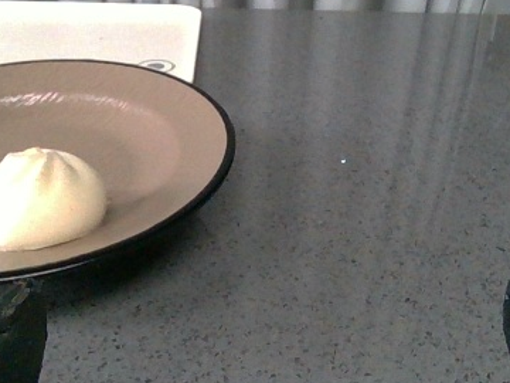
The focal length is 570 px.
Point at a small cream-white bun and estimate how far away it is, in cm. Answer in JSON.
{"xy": [41, 199], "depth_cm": 22.6}
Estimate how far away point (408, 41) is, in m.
0.621
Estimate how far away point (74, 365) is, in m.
0.229
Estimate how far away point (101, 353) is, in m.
0.234
